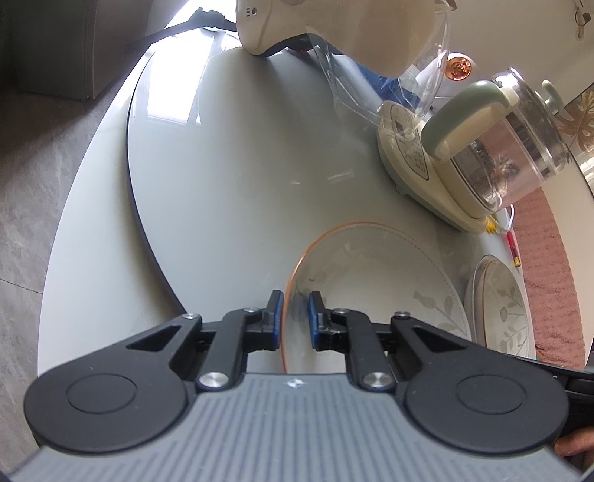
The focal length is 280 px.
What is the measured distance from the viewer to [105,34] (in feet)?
2.381

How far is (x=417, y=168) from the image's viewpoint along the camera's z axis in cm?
30.0

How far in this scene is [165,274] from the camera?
0.165m

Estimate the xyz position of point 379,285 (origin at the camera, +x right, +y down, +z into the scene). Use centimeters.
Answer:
(6.8, 3.9, 21.6)

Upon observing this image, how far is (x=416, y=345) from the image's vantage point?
0.075 metres

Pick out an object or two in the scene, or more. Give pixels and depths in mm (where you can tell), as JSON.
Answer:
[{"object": "glass kettle", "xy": [512, 156]}, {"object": "round desk", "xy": [223, 156], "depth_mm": 221}]

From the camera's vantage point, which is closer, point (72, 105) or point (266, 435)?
point (266, 435)

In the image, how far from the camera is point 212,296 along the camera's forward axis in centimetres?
17.3

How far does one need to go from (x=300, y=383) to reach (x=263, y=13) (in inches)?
13.74

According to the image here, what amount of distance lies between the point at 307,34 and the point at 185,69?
133 millimetres

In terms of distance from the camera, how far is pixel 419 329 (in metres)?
0.089

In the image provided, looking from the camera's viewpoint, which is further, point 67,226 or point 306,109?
point 306,109

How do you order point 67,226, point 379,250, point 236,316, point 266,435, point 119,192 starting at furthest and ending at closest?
point 379,250 → point 119,192 → point 67,226 → point 236,316 → point 266,435

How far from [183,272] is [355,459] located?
15.7 centimetres

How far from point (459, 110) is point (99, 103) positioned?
4.735ft

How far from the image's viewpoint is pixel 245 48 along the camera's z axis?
30.8 cm

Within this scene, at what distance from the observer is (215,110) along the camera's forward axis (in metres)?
0.238

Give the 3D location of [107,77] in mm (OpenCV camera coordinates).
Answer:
(-896, -759, 981)
